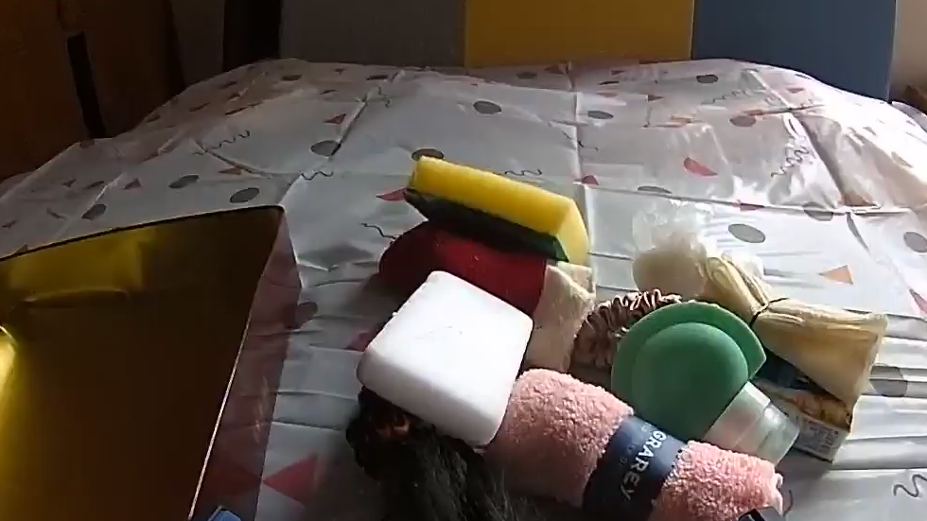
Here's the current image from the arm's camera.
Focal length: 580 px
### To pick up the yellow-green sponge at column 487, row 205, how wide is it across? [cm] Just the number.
3.7

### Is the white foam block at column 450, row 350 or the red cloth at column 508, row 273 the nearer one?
white foam block

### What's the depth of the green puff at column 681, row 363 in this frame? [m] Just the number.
0.245

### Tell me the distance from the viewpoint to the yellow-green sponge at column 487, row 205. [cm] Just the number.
31.4

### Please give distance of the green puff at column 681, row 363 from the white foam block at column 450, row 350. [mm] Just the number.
101

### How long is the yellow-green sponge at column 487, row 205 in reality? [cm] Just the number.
10.6

